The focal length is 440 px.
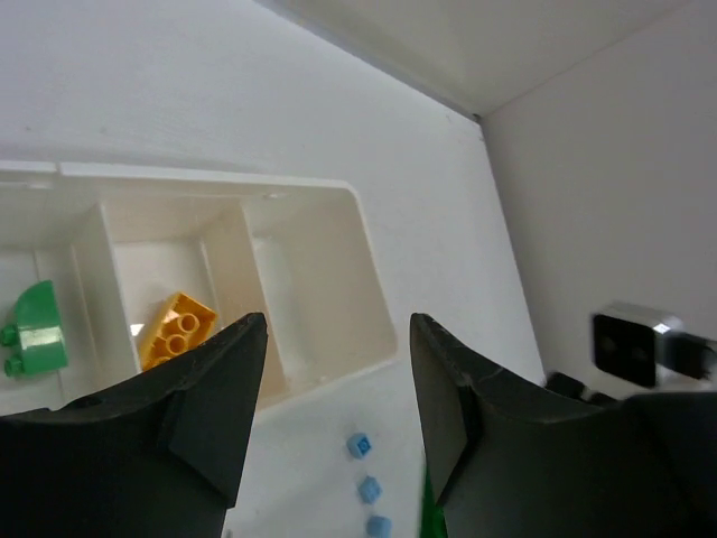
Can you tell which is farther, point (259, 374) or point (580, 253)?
point (580, 253)

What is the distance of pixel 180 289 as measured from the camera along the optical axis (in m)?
0.31

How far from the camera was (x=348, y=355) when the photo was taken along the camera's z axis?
351 mm

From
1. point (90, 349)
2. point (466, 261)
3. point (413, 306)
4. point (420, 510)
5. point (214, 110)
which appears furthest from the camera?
point (466, 261)

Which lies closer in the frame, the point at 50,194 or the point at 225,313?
the point at 50,194

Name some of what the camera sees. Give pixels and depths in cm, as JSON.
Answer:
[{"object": "tray", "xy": [202, 177], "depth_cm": 24.7}, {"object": "green brick", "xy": [36, 331], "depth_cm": 22.2}, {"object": "orange brick", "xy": [177, 327], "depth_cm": 28.0}]

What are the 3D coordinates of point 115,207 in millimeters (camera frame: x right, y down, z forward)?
(-136, -37, 242)

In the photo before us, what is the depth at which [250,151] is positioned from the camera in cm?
39.9

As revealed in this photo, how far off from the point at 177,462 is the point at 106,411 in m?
0.02

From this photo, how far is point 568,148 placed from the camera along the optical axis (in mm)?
730

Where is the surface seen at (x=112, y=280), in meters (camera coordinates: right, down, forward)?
(-0.130, 0.003, 0.228)

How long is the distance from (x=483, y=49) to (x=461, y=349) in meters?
0.66

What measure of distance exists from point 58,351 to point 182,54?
0.27m

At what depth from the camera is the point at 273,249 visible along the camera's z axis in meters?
0.38

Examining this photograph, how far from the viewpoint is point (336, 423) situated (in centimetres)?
38.4

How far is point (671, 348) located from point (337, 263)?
0.742ft

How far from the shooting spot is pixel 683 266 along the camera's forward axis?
2.023 feet

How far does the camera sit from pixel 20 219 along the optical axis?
0.729 ft
